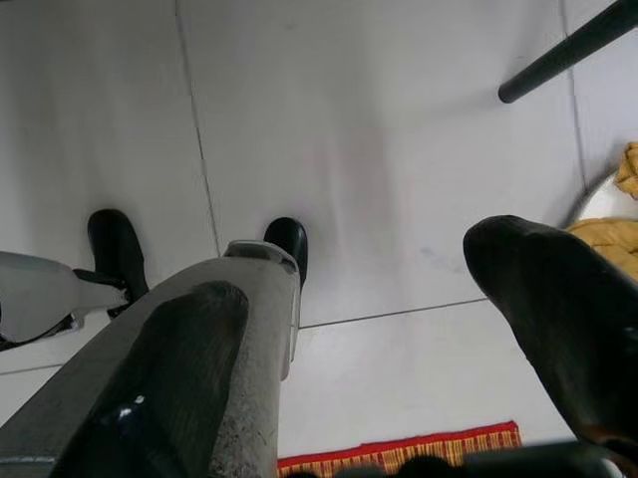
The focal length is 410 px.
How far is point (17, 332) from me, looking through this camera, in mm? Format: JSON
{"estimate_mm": 355}
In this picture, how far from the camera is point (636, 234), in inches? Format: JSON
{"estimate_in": 23}
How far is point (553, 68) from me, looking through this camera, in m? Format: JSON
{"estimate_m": 0.47}
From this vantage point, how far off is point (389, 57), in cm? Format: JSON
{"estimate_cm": 59}
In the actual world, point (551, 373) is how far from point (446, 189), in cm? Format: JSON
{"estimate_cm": 55}
